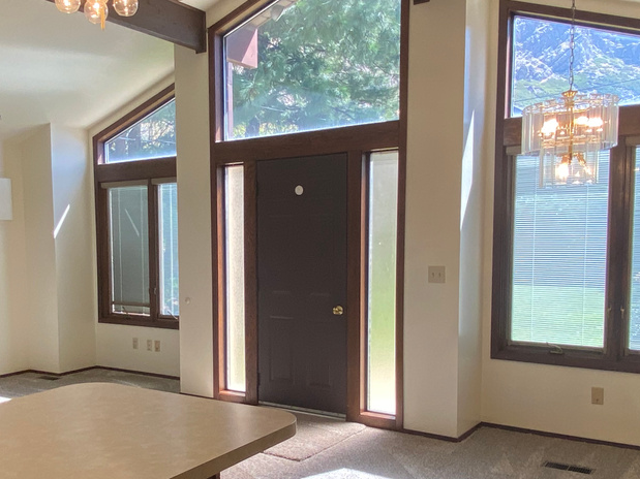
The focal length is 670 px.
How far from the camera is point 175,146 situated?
6110mm

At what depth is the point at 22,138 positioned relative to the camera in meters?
6.37

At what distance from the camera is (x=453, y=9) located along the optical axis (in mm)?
4442

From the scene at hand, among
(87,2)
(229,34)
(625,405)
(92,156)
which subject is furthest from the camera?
(92,156)

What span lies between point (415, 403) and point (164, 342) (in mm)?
2677

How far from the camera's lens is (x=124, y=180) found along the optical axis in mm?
6432

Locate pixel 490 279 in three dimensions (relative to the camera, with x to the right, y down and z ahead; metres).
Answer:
(1.15, 0.28, 4.75)

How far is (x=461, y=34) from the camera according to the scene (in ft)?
14.5

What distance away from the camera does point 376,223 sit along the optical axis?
487 centimetres

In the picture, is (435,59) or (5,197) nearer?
(435,59)

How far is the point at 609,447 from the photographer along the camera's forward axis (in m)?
4.34

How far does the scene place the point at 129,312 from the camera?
6505 mm

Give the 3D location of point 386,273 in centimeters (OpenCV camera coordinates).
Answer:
(45, 24, 482)

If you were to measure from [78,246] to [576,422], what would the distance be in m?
4.65

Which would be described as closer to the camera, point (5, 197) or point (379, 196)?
point (379, 196)

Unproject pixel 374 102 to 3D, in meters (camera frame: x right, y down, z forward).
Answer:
(0.36, -0.94, 4.86)

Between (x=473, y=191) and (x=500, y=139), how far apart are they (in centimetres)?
43

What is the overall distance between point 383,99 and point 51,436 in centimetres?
370

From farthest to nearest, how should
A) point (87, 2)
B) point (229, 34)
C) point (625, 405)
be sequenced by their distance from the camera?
point (229, 34)
point (625, 405)
point (87, 2)

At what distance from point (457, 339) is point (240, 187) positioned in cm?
213

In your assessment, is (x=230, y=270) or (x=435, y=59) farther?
(x=230, y=270)

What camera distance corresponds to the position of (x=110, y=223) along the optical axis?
662 cm

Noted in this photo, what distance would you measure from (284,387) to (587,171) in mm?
2703
